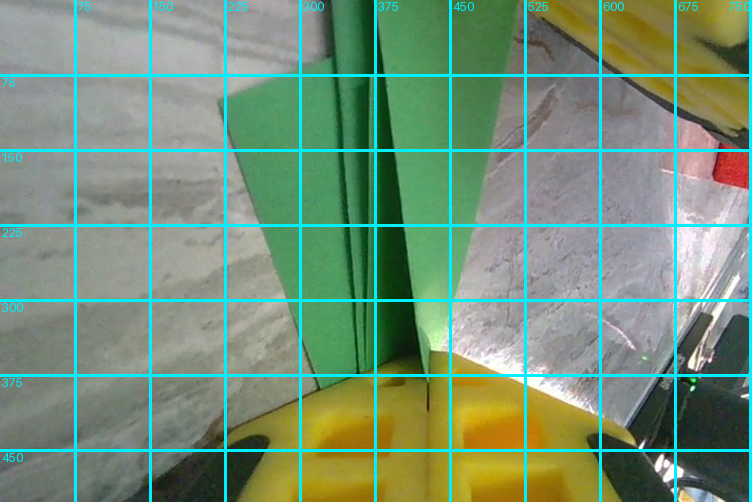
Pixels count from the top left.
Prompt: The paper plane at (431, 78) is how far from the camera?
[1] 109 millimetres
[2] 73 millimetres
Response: 2

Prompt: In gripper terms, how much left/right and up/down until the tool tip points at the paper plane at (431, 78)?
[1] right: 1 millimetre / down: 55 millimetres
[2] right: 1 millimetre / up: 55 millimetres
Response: 2

